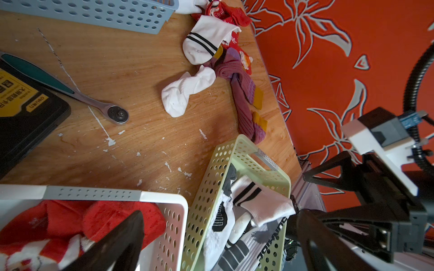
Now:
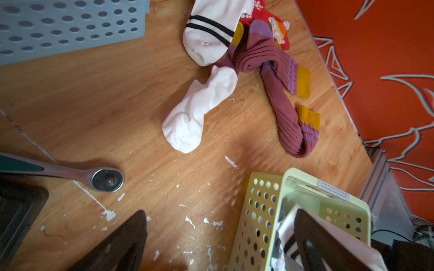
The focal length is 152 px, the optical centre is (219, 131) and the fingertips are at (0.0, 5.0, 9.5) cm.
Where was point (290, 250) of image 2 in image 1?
[237, 202]
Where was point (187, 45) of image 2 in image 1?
[186, 48]
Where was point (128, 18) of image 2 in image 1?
[154, 19]
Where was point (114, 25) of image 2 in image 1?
[144, 20]
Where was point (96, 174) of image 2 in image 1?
[111, 107]
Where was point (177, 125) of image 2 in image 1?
[172, 94]
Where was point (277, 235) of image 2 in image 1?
[229, 185]
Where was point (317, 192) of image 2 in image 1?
[259, 165]
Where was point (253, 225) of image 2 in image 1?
[213, 176]
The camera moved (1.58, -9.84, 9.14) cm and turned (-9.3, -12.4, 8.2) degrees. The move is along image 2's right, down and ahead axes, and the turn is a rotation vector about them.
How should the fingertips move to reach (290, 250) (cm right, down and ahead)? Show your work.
In image 1: (237, 202)
Lens distortion: small
Without the rotation = (237, 202) rotated by (9.3, 12.4, -8.2) degrees = (278, 171)
Shift in y = 171 − 250 = -79 px
Pixels from centre = 171 − 131 = 40 px
Depth = (focal length × move down − pixels from centre × move ahead) / shift = (152 × (-9.84) − 40 × 9.14) / (-79) = (-1495.68 − 365.6) / (-79) = -1861.28 / (-79) = 23.6 cm
Right of the camera ≈ 11.0 cm
Down from the camera ≈ 17.3 cm
From the fingertips = (right, down, depth) − fingertips = (11.0, 17.3, 23.6) − (0.0, 5.0, 9.5) = (11.0, 12.3, 14.1) cm
Between the fingers? no
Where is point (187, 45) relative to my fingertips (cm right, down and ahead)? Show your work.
In image 1: (186, 48)
Lens distortion: small, but non-square pixels can throw off triangulation
Estimated depth ≈ 23.1 cm
Right of the camera ≈ -4.8 cm
Down from the camera ≈ -12.2 cm
From the fingertips = (right, down, depth) − fingertips = (-4.8, -12.2, 23.1) − (0.0, 5.0, 9.5) = (-4.8, -17.2, 13.6) cm
Between the fingers? no
